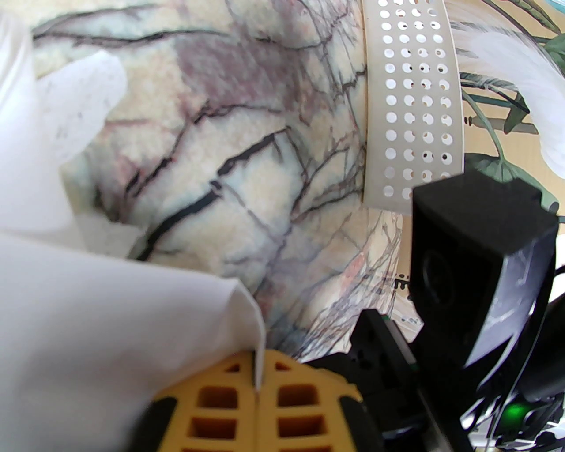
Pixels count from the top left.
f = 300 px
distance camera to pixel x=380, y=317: 12.9 centimetres
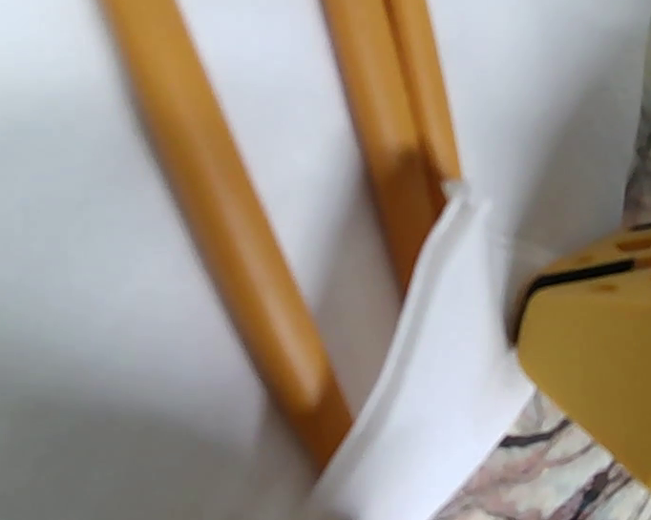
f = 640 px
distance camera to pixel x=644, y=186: 16.1 centimetres
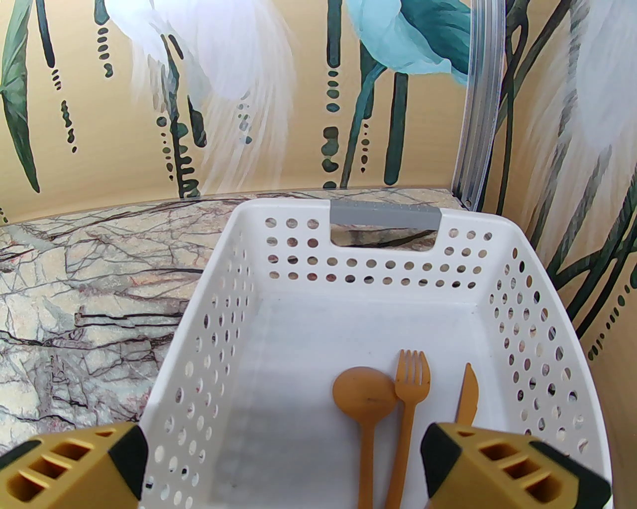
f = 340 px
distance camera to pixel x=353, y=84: 36.3 centimetres
